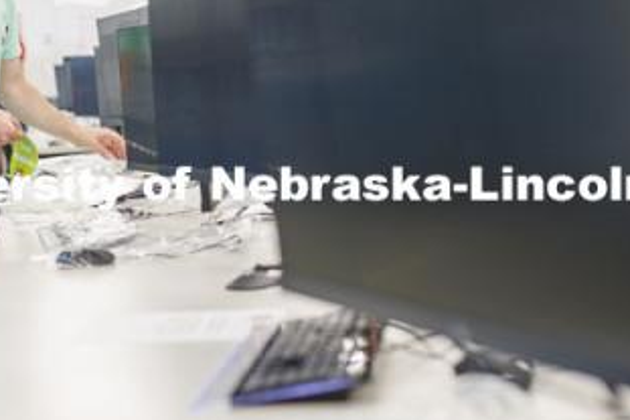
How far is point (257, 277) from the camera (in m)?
1.518
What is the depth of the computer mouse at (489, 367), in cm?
101.4
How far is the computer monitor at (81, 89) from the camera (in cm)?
511.7
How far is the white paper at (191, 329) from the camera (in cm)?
128.1
